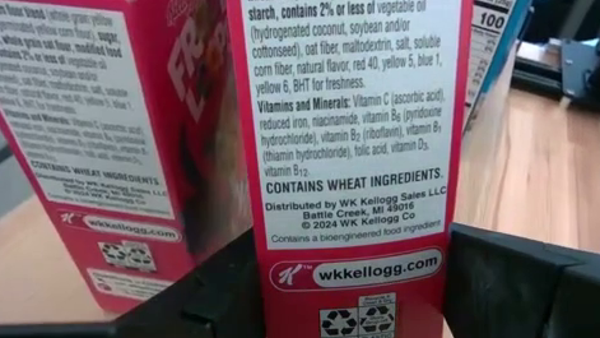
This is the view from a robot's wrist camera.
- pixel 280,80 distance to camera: 7.0 centimeters
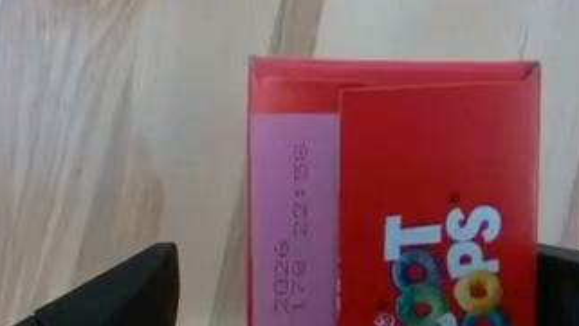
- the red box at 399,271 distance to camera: 8.3 centimeters
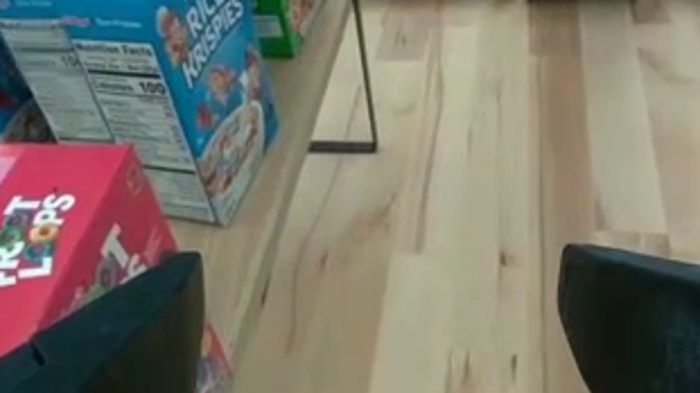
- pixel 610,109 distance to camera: 57.1 centimeters
